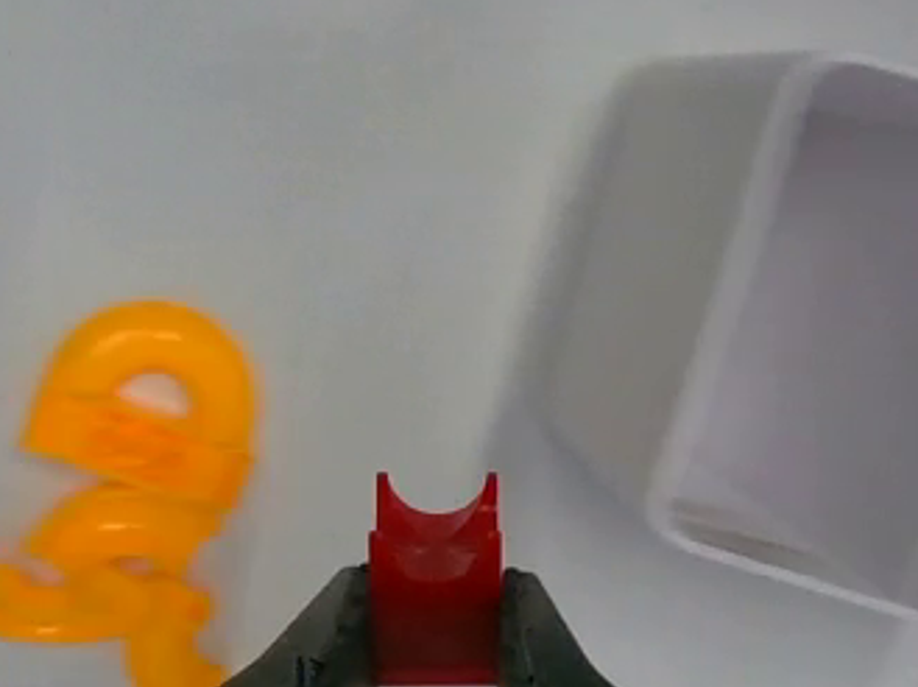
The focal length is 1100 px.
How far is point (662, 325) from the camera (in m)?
0.222
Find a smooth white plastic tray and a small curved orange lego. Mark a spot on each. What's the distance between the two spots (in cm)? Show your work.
Smooth white plastic tray: at (835, 247), depth: about 24.8 cm
Small curved orange lego: at (191, 456), depth: about 24.4 cm
Offset in the image plane: about 15.2 cm
Depth offset = 24.8 - 24.4 = 0.4 cm
Straight-line distance = sqrt(offset in the image plane^2 + depth offset^2) = sqrt(15.2^2 + 0.4^2) = 15.2 cm
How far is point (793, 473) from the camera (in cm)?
24.5
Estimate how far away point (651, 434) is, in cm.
22.0
